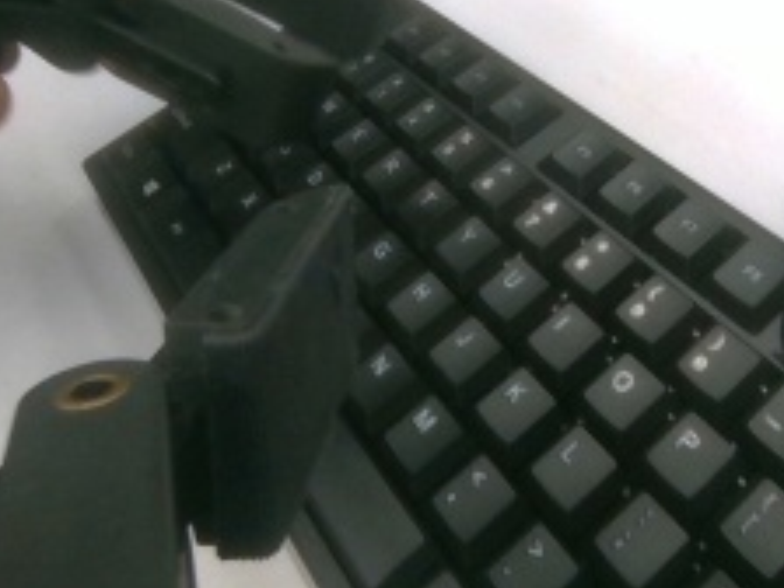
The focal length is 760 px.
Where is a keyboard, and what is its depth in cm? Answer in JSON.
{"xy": [589, 456], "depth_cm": 15.5}
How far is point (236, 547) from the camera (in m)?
0.07
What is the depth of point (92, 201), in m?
0.27
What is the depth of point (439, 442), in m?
0.17
